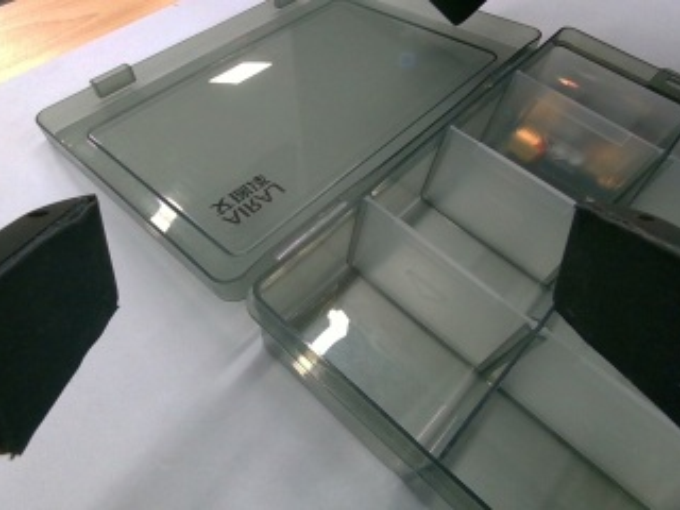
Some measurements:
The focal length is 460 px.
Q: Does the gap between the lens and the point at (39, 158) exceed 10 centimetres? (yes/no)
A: yes
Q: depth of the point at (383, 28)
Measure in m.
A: 0.27 metres
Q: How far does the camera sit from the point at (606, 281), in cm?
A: 8 centimetres
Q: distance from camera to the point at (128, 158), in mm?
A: 196 millimetres
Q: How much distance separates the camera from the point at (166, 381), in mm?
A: 151 millimetres
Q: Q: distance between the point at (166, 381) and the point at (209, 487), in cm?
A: 4 centimetres
